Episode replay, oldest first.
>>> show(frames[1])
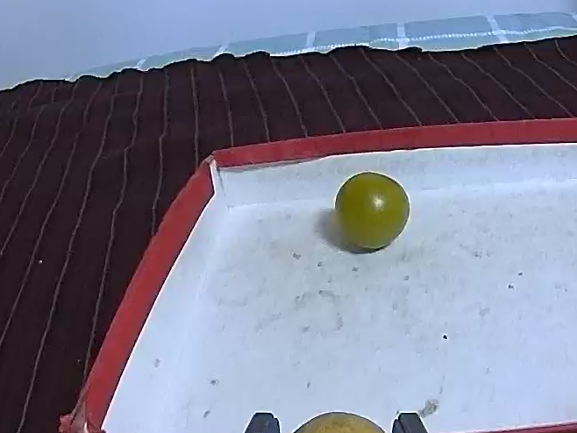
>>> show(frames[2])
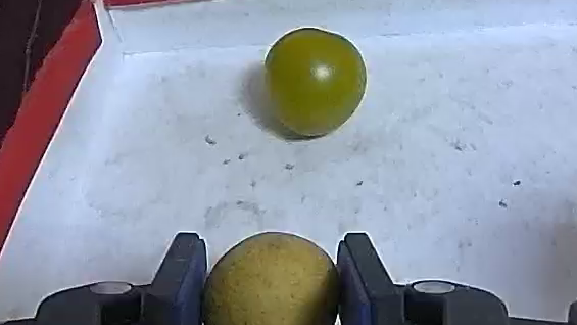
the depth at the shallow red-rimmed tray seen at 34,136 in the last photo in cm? approximately 23.5cm
